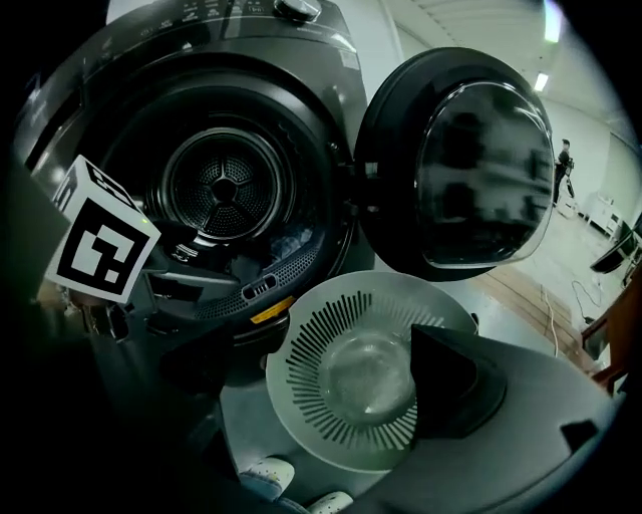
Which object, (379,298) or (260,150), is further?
(260,150)

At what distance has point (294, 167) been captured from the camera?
577 millimetres

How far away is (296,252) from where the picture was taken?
344 mm

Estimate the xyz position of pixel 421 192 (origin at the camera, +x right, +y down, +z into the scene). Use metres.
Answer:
(0.130, -0.080, 0.167)

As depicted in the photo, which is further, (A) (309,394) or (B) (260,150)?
(B) (260,150)

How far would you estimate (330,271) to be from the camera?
0.339m

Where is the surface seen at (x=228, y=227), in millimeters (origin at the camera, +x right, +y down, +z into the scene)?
(-410, -116, 601)

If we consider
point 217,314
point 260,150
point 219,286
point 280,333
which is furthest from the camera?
point 260,150

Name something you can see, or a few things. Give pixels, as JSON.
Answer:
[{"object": "basket", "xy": [302, 401]}]

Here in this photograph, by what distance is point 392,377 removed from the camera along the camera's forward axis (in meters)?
0.350

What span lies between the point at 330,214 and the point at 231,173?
502 mm

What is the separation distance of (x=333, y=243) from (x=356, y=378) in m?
0.415

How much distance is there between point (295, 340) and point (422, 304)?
11.37 inches

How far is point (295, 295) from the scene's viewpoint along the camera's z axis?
0.317m

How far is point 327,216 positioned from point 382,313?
0.306 m

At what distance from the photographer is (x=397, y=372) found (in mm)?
355

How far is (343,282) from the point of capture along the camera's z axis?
0.328m

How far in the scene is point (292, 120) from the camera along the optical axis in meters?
0.163
